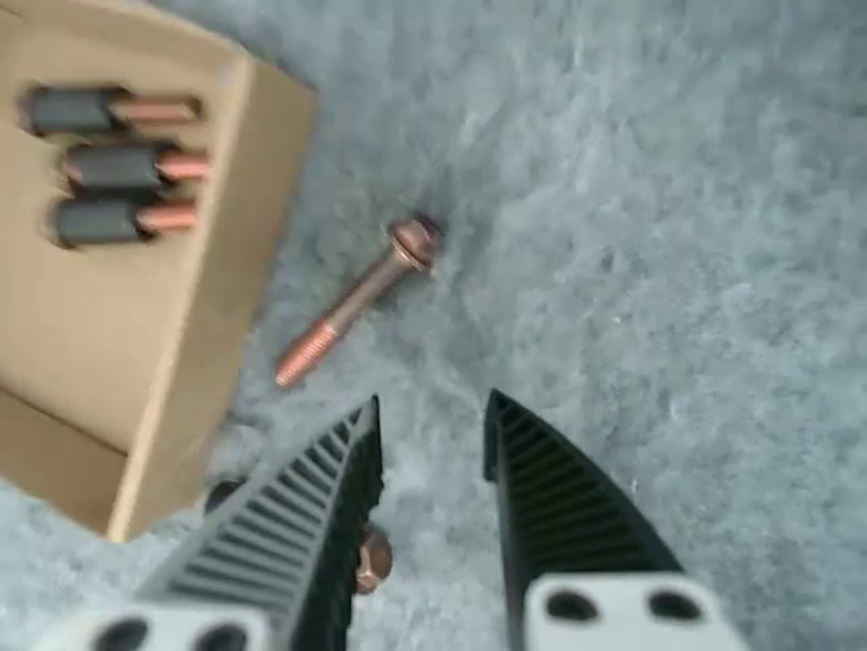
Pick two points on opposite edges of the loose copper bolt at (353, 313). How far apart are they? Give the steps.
True span ≈ 7.0 cm
Opposite edges: (293, 384), (431, 222)
Apparent span = sqrt((431 - 293)^2 + (384 - 222)^2) = 213 px
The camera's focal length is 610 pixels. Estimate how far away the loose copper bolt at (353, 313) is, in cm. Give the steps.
Depth = focal length * true span / apparent span = 610 * 7.0 / 213 = 20.0 cm
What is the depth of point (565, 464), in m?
0.103
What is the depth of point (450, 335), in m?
0.188
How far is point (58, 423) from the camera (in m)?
0.233
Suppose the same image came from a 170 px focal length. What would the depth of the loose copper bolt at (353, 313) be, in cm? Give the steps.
Depth = focal length * true span / apparent span = 170 * 7.0 / 213 = 5.6 cm
